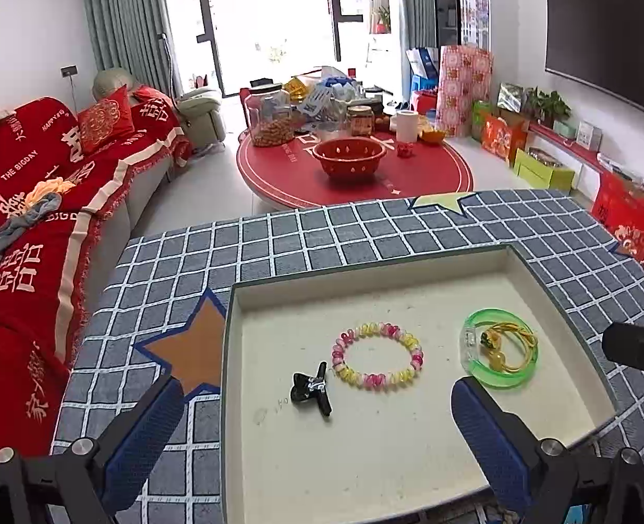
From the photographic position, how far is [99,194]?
1.00 m

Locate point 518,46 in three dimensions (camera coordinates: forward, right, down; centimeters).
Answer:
(183.5, 160.6, -180.6)

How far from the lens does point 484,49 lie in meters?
1.86

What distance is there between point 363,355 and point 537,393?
15.4cm

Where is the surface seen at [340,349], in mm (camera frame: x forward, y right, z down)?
(251, 15, 70)

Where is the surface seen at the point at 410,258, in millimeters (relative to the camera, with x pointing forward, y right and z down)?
(299, 84, -4)

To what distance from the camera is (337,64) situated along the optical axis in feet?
13.28

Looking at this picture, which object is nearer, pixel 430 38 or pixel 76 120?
pixel 76 120

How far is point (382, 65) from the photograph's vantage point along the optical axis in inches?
143.14

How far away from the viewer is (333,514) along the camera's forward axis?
0.517 ft

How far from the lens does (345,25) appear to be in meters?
3.69

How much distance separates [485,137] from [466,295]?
7.624 feet

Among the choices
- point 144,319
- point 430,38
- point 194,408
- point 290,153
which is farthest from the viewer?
point 430,38

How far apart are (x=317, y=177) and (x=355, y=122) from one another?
373 millimetres

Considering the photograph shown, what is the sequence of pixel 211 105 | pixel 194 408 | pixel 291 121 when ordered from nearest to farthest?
1. pixel 194 408
2. pixel 291 121
3. pixel 211 105

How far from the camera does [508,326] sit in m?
0.25

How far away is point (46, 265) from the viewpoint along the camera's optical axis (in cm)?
67.0

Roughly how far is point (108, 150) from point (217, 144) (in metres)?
1.10

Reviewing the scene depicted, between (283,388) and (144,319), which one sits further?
(144,319)

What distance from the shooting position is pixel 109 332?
294 mm

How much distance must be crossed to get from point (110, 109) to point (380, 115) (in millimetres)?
1623

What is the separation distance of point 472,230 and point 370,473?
0.32 m

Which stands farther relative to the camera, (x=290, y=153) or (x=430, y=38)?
(x=430, y=38)
